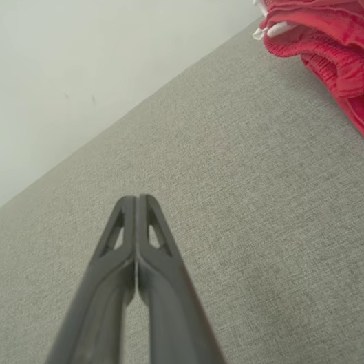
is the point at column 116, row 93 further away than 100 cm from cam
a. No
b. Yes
a. No
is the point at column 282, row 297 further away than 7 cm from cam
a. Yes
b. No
a. Yes
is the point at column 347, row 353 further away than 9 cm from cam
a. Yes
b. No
a. Yes
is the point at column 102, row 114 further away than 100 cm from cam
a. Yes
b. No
b. No
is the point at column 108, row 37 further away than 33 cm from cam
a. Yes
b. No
a. Yes
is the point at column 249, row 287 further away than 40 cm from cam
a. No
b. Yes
a. No
